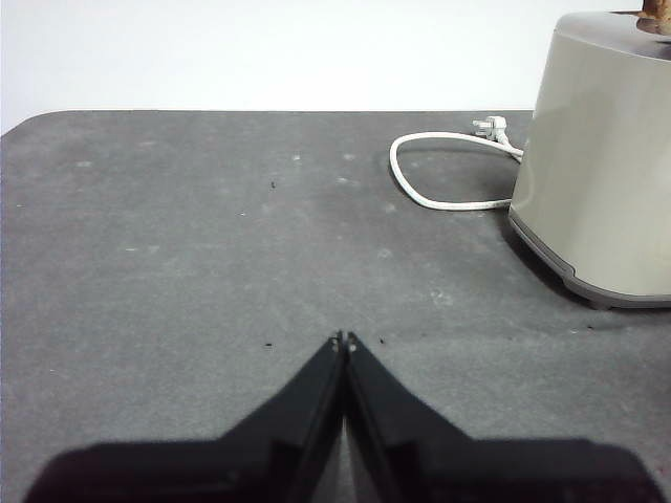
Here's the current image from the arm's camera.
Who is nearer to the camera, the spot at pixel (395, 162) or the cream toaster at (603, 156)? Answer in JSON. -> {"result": "cream toaster at (603, 156)"}
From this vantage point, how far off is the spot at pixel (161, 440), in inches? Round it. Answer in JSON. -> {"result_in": 10}
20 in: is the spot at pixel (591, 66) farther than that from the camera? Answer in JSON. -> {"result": false}
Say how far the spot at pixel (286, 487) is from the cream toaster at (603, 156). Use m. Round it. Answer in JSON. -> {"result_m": 0.31}
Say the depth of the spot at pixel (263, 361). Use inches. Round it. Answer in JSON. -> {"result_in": 12}
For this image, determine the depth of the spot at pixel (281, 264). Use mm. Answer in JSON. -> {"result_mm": 387}
